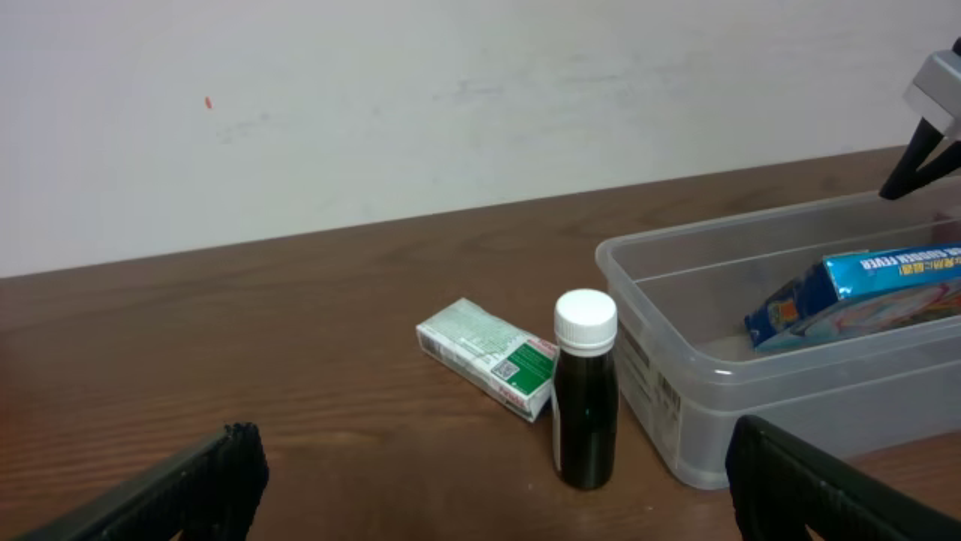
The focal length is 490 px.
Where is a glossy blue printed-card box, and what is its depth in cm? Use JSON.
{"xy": [856, 293], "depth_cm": 26.2}
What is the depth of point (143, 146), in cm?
53.7
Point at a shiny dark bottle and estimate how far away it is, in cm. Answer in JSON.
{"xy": [584, 414], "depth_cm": 24.3}
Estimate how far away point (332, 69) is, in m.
0.53
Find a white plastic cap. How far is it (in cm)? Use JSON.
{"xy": [584, 319], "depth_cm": 22.5}
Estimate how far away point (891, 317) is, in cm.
30.7
